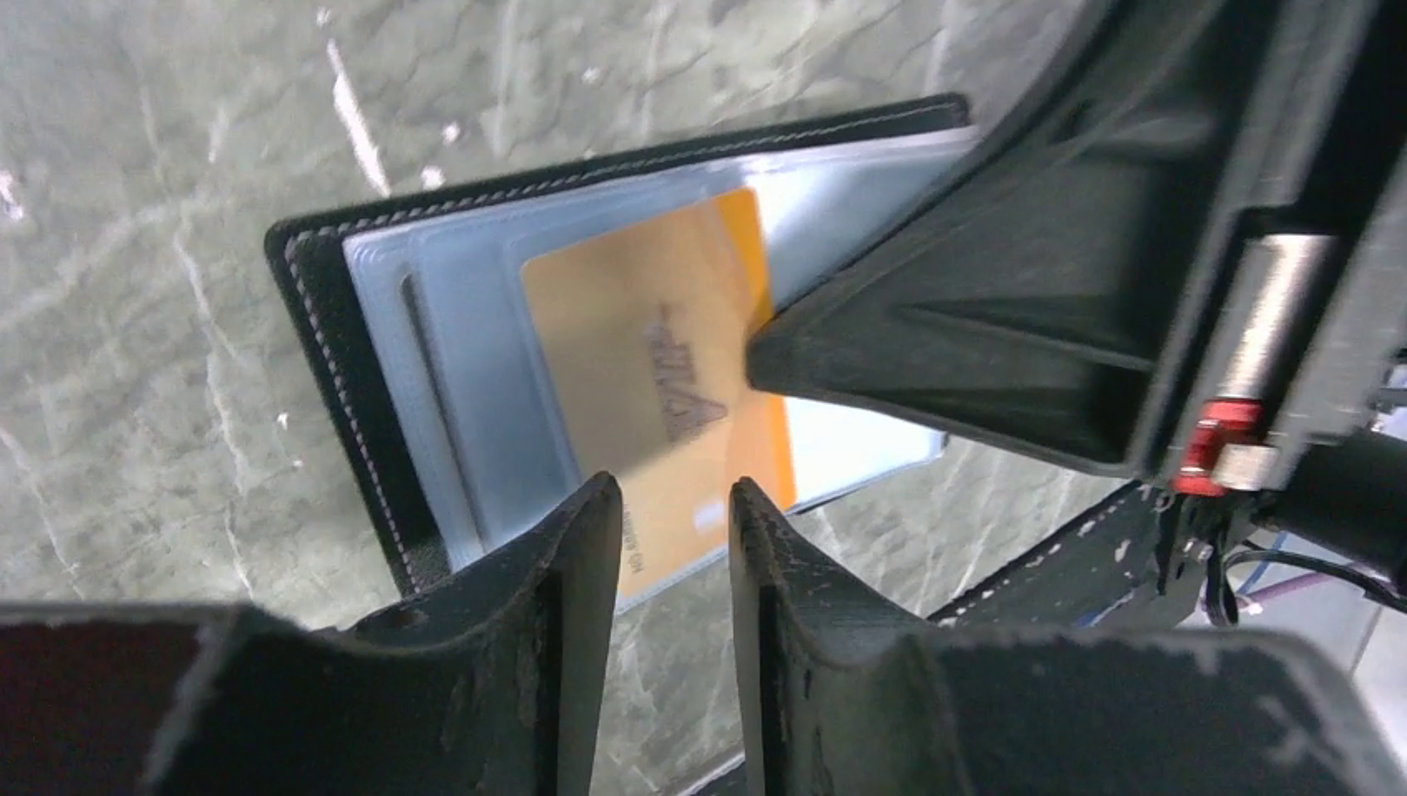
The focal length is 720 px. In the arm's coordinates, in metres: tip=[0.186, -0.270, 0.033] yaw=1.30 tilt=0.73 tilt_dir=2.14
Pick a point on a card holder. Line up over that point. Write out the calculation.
Card holder: pixel (397, 266)
Where the gripper would land: (631, 451)
Gap right in the picture ≈ -0.045 m
Gap up in the picture ≈ 0.046 m
Picture right, in the arm's axes = (cos(yaw), sin(yaw)) = (cos(1.30), sin(1.30)) = (0.267, 0.964)
Picture up, in the arm's axes = (-sin(yaw), cos(yaw)) = (-0.964, 0.267)
Move = gap right · picture right + gap up · picture up = -0.045 · (0.267, 0.964) + 0.046 · (-0.964, 0.267) = (-0.056, -0.031) m
Target = tip + move = (0.186, -0.270) + (-0.056, -0.031) = (0.130, -0.301) m
Distance to move = √((-0.056)² + (-0.031)²) = 0.064 m
Lined up to begin with (within 0.02 m)? 0.064 ≥ 0.02, so no
